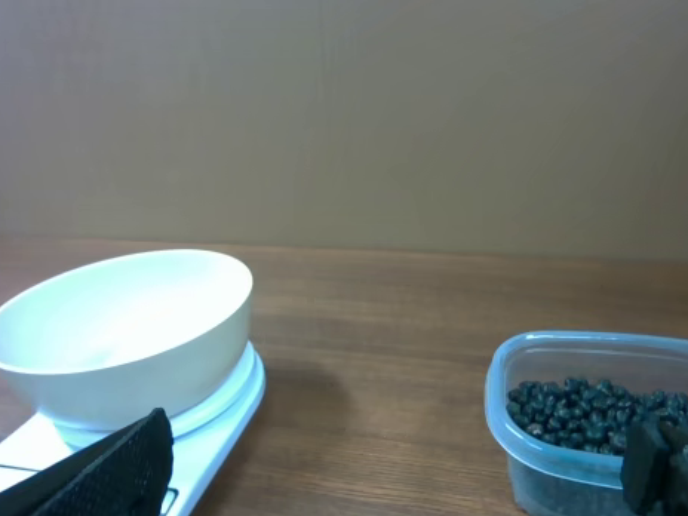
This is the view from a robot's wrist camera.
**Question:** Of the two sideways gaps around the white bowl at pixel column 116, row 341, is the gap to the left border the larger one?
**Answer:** No.

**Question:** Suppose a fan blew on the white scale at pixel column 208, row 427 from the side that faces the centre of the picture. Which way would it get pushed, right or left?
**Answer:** Left.

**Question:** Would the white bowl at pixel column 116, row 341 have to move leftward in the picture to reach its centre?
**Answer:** No.

